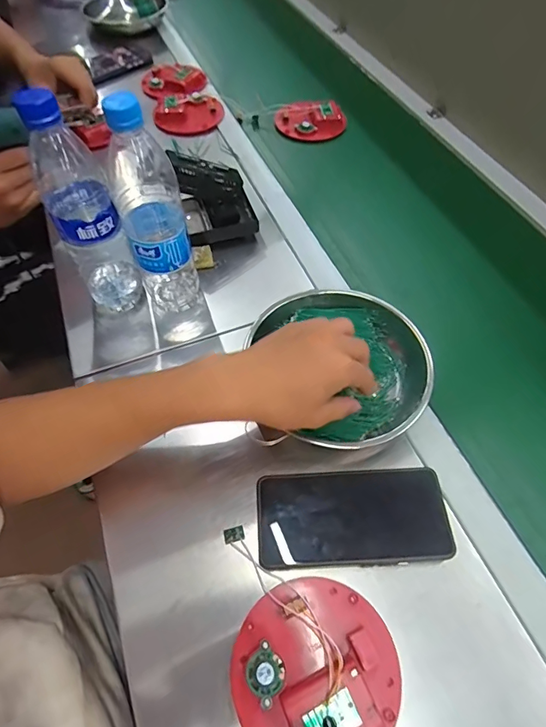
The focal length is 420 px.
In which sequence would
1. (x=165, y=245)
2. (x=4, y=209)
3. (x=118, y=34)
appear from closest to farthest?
(x=165, y=245), (x=4, y=209), (x=118, y=34)

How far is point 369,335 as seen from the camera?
47.4 centimetres

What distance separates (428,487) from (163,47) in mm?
1062

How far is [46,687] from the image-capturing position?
352 mm

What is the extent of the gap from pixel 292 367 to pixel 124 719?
1.132 ft

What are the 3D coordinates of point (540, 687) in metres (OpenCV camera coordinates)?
(0.196, 0.238, 0.311)

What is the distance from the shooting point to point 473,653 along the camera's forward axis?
32.2 cm

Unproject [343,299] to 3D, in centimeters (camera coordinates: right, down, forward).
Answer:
(8.1, -7.3, 48.4)

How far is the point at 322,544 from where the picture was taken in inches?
14.04

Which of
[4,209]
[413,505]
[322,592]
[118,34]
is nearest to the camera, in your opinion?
[322,592]

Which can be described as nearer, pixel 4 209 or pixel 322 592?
pixel 322 592

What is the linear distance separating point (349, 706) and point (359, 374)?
0.770ft

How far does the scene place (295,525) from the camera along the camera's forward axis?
0.364m

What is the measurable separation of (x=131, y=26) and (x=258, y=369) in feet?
3.286

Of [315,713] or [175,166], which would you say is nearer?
[315,713]

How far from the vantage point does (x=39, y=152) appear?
1.277 ft

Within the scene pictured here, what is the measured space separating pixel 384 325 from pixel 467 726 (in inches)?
13.80

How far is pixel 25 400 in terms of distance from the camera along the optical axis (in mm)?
344

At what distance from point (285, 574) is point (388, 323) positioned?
28.2 centimetres

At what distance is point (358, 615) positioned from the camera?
0.334 metres

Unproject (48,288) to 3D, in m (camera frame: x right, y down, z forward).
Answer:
(-0.393, -0.132, 0.742)

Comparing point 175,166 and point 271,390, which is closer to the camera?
point 271,390

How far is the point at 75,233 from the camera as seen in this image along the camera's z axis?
419 millimetres
